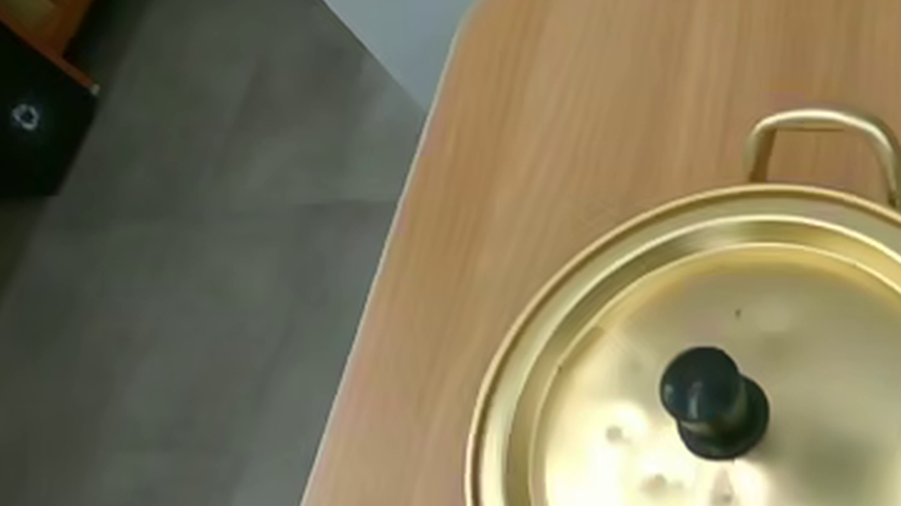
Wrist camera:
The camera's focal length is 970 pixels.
Find the true width of the black knob. (Unit: inches) The black knob has a width of 0.9 in.
What's the camera's distance to the black knob in inches? The black knob sits 9.9 in from the camera.
